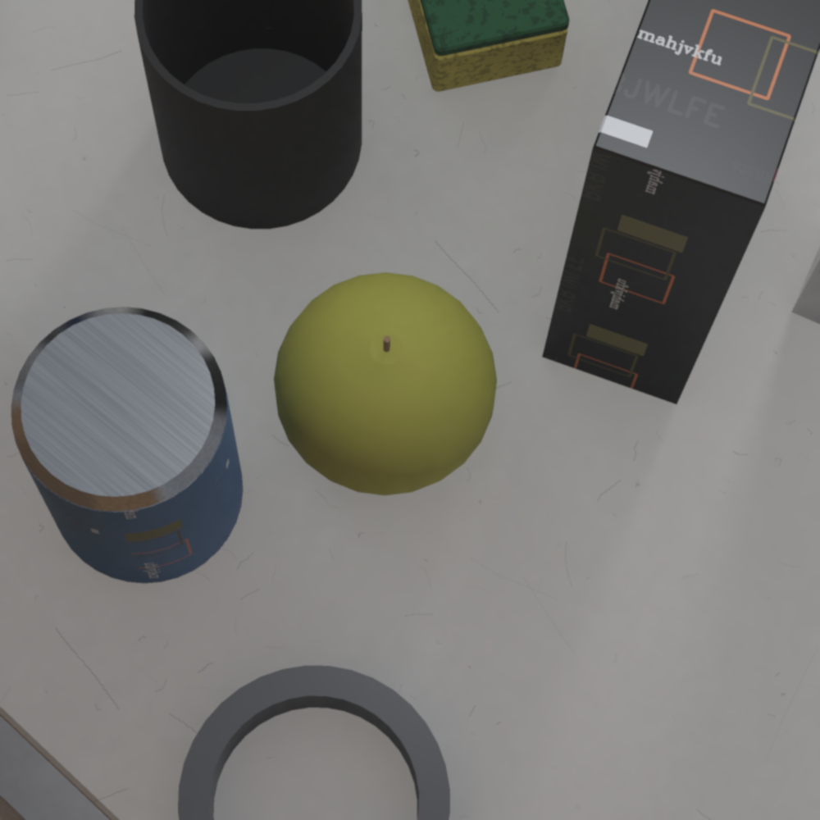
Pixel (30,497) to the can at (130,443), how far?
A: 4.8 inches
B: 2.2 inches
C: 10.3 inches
A
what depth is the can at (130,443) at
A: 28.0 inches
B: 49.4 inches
A
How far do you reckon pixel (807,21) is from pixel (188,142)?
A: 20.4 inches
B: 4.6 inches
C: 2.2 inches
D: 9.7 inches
D
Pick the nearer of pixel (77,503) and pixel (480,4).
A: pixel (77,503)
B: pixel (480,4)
A
